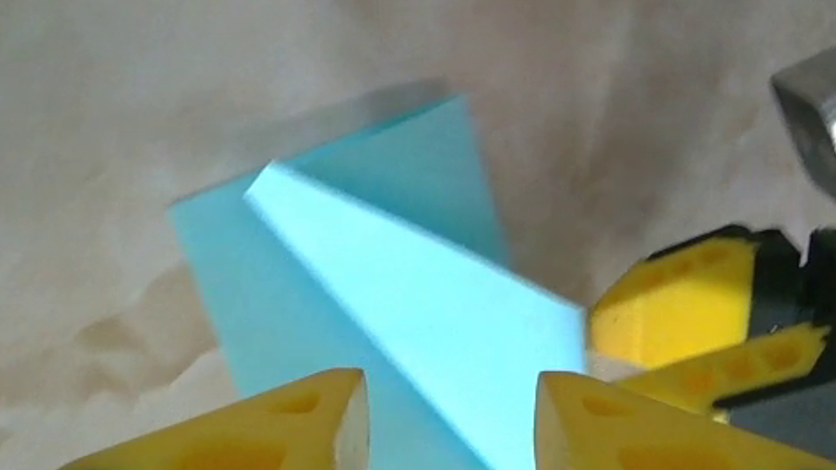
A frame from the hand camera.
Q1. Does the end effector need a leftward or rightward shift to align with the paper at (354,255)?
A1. Left

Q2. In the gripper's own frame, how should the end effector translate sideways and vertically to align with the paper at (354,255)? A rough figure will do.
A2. Left: 27 mm, down: 39 mm

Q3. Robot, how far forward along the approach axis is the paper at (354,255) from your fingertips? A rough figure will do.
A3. 92 mm

